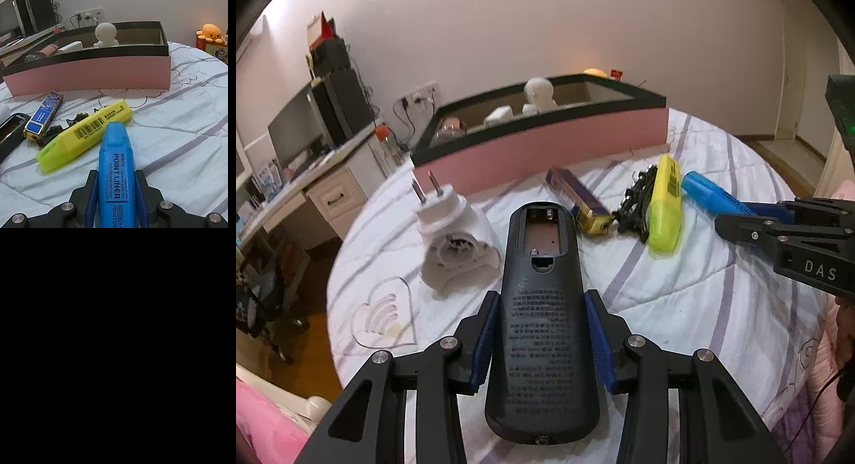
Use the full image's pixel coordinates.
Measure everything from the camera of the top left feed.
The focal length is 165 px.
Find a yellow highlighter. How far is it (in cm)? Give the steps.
Position in the image: (86, 135)
Endpoints: (75, 123), (92, 147)
Size in pixels = sqrt((92 - 75)^2 + (147 - 123)^2) = 29 px
Real size: about 2.7 cm
Depth = focal length * real size / size in pixels = 165 * 2.7 / 29 = 15.4 cm
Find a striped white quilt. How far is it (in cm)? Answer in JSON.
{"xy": [198, 138], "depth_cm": 13.9}
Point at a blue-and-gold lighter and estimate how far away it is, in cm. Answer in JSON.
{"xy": [43, 114], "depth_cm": 18.4}
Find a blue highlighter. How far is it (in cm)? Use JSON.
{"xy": [115, 154], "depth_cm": 11.8}
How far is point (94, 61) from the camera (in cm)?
19.7
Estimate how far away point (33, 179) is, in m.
0.134
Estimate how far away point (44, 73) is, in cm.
22.3
